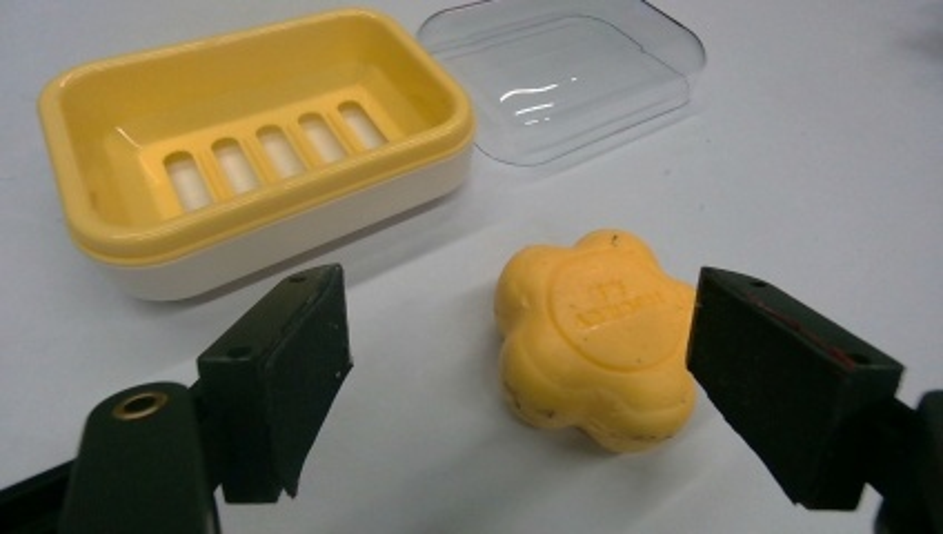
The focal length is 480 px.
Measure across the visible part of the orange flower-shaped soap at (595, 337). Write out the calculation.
Actual span ~ 6.0 cm
Edge pixels: (593, 232), (598, 444)
Apparent span = sqrt((598 - 593)**2 + (444 - 232)**2) = 212 px
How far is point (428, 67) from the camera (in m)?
0.183
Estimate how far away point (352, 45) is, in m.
0.207
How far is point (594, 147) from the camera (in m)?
0.219
